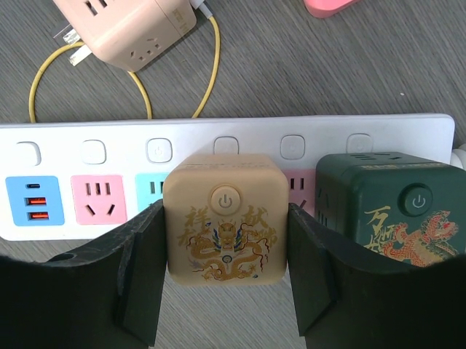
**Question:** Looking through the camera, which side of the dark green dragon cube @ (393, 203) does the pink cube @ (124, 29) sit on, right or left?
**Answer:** Left

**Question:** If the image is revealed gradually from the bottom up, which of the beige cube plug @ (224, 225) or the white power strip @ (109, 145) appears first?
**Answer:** The beige cube plug

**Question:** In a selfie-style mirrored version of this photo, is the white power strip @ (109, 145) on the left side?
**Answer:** No

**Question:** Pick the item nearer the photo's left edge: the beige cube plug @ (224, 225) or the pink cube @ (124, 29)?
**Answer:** The pink cube

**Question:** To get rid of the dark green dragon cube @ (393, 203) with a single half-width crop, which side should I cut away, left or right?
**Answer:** Right

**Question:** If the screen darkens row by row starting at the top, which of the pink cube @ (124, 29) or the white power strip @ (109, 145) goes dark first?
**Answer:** The pink cube

